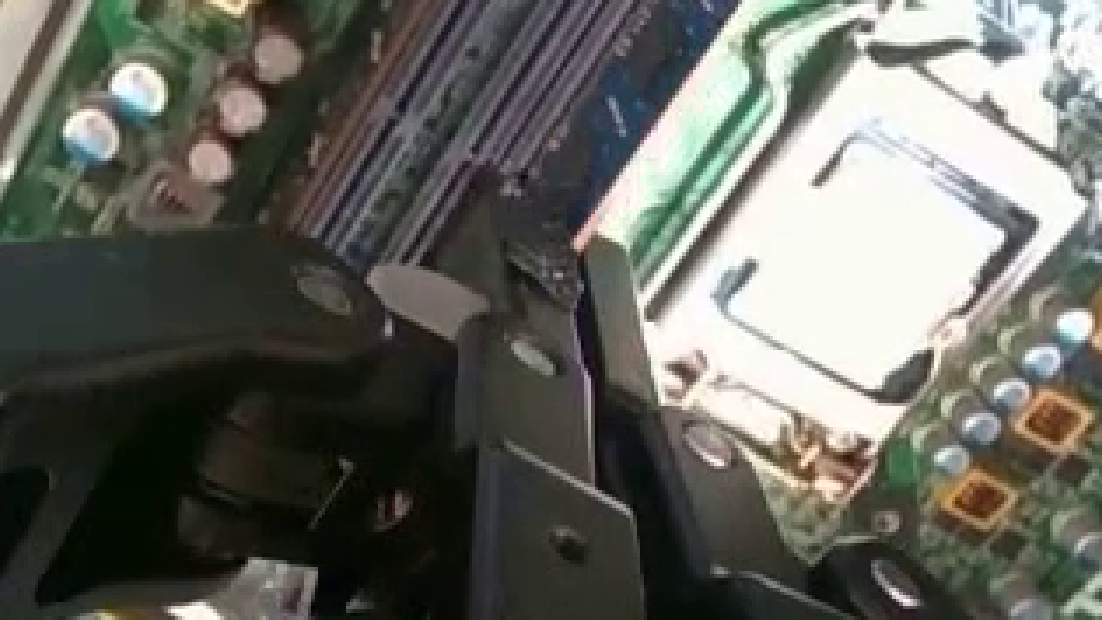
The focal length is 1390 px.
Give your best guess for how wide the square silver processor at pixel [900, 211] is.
Approx. 5.6 centimeters.
